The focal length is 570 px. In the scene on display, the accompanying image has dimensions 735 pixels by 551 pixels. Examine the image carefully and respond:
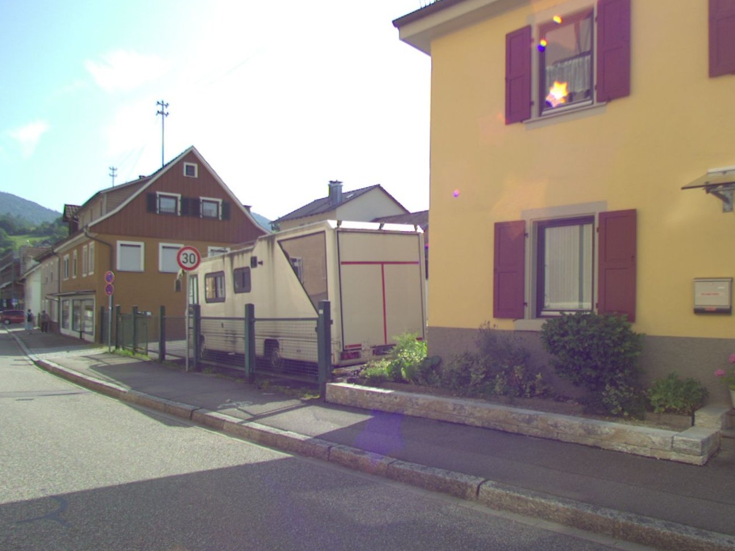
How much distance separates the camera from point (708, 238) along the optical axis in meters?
6.35

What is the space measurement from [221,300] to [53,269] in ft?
101

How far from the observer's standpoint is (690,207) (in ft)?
21.3

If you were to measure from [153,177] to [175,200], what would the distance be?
267 cm

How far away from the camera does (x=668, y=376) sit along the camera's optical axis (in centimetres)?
657

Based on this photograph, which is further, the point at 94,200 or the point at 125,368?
the point at 94,200

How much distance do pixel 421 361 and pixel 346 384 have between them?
124 cm

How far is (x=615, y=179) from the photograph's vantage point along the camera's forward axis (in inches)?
281

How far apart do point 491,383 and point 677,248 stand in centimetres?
287

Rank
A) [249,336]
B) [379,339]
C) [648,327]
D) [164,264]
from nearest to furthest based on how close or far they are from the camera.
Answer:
[648,327]
[379,339]
[249,336]
[164,264]

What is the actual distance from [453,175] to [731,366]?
4574 mm

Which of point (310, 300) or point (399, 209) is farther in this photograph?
point (399, 209)

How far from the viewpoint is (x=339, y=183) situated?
4600 centimetres

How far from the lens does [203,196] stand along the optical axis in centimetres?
2975

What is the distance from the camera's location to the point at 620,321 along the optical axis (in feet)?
21.2

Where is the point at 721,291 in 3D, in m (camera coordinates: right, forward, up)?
(3.92, 6.16, -0.17)

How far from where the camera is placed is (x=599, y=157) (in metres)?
7.27

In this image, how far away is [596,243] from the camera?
749 centimetres

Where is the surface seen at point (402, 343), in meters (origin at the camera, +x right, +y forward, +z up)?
(0.63, 10.07, -1.19)

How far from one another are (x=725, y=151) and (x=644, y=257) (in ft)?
4.63

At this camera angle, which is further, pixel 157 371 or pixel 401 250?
pixel 157 371

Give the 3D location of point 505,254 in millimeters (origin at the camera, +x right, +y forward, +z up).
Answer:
(1976, 8075, 288)

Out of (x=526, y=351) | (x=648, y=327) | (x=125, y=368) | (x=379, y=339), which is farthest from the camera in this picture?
(x=125, y=368)
